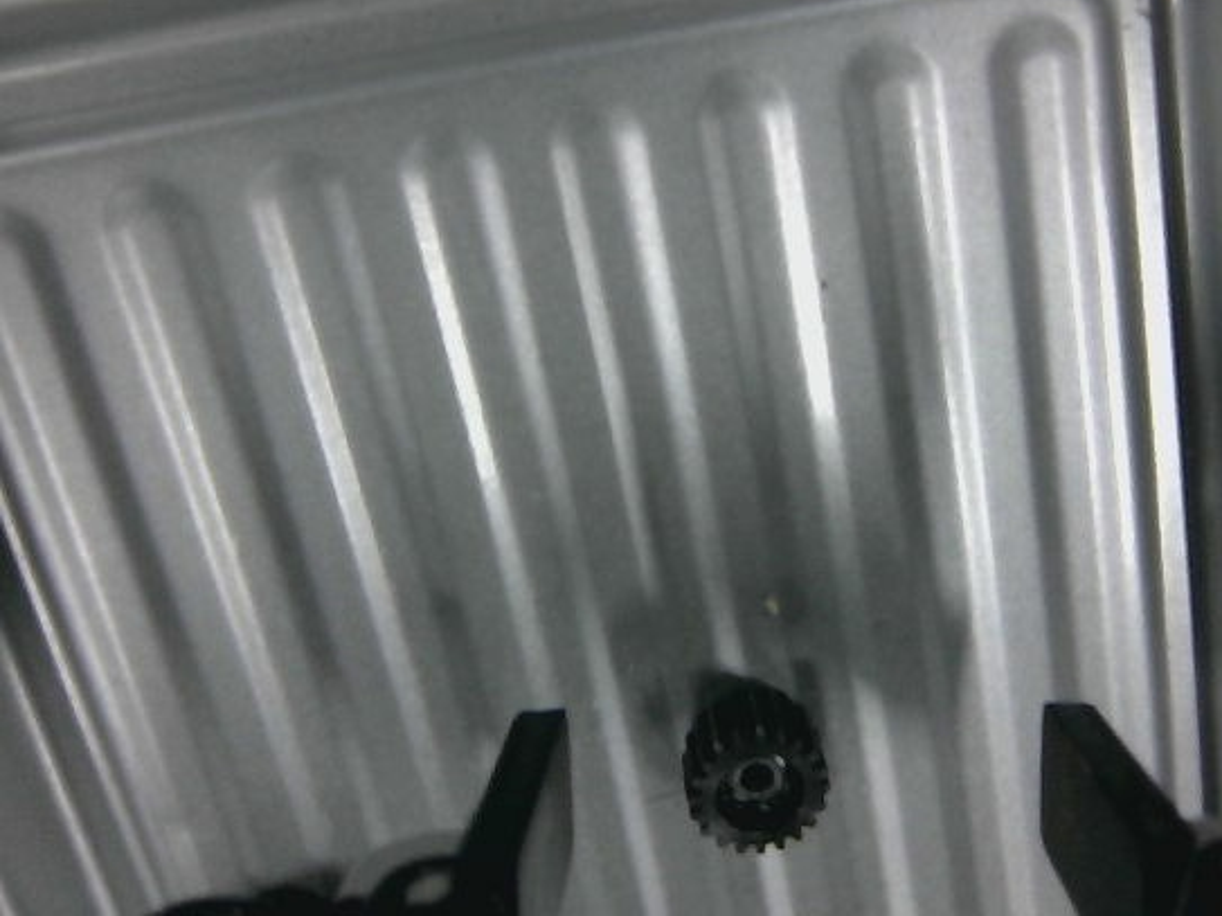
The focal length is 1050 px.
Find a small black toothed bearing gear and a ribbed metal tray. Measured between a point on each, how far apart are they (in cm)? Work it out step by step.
Small black toothed bearing gear: at (757, 779), depth ≈ 15.9 cm
Ribbed metal tray: at (588, 286), depth ≈ 14.7 cm
Gap in the image plane ≈ 7.8 cm
Depth gap = 15.9 − 14.7 = 1.2 cm
Total distance = √(gap in the image plane² + depth gap²) = √(7.8² + 1.2²) = 7.9 cm
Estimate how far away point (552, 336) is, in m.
0.148
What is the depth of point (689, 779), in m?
0.157
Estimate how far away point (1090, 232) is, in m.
0.149
